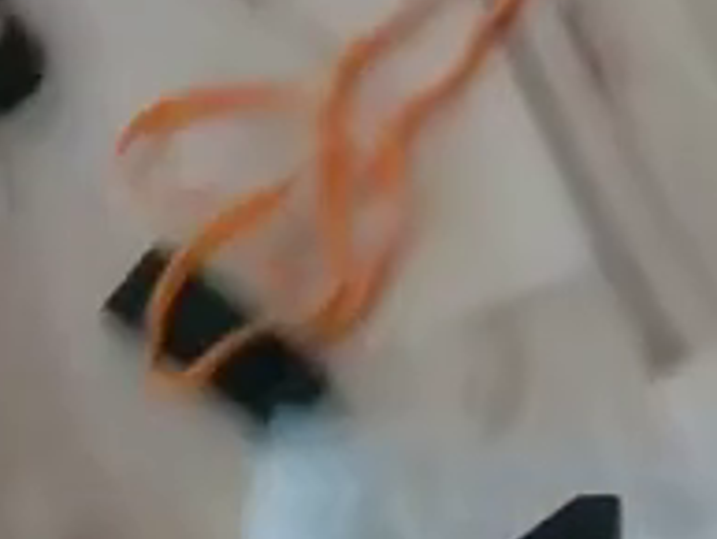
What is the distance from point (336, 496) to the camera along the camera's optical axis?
0.268m

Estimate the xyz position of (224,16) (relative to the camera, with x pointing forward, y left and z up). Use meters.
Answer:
(0.312, 0.030, 0.061)

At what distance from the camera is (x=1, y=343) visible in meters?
0.299

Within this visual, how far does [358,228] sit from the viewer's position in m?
0.286

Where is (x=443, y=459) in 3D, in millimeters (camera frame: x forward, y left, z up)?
(264, -19, -41)

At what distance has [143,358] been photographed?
28.9 cm

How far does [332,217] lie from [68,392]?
6.9cm

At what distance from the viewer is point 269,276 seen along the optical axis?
28.7 centimetres

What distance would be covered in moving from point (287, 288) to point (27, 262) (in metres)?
0.061

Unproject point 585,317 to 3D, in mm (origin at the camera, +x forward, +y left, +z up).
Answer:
(266, -50, -11)

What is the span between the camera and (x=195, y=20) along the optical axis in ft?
1.030

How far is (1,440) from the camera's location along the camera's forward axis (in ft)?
0.956

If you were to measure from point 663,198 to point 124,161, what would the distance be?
0.126 m

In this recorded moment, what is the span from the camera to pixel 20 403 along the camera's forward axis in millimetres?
293

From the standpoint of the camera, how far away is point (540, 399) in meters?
0.263

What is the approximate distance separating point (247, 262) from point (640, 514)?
0.107m
